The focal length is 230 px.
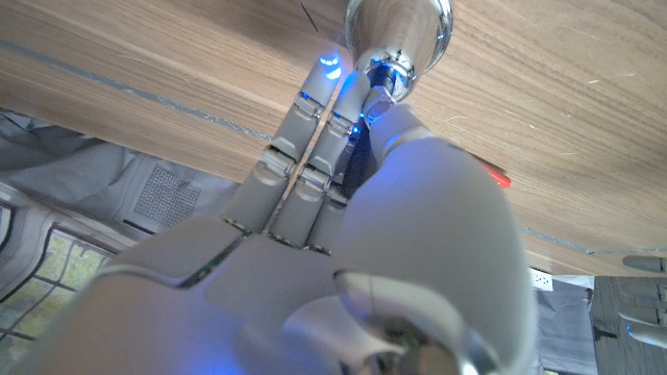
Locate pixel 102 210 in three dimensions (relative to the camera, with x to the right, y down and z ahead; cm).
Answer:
(-48.1, 2.9, 47.4)

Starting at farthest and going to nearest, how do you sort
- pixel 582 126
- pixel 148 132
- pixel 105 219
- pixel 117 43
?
pixel 105 219 → pixel 148 132 → pixel 117 43 → pixel 582 126

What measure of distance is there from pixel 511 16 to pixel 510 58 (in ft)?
0.103

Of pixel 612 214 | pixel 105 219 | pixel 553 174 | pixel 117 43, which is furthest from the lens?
pixel 105 219

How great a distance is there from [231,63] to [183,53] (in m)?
0.051

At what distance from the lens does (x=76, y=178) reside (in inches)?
18.32

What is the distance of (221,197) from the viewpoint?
1.843ft

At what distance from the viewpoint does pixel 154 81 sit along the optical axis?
287mm

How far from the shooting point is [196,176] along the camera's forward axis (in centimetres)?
55.3

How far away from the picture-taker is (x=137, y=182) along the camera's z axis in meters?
0.507

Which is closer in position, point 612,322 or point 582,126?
point 582,126

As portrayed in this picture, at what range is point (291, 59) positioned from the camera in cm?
21.5

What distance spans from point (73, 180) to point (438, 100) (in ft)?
2.192

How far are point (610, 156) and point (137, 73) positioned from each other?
532 mm

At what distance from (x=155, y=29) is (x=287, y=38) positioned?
0.131 metres

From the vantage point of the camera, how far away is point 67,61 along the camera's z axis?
0.945ft

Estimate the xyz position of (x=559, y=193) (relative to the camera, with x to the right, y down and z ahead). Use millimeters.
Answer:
(300, -3, 314)

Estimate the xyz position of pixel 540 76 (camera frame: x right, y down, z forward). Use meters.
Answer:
(0.157, -0.085, 0.180)

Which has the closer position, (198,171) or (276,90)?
(276,90)

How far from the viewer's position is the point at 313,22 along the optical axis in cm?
18.0

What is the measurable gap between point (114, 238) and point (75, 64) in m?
0.307

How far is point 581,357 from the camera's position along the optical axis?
26.84 inches
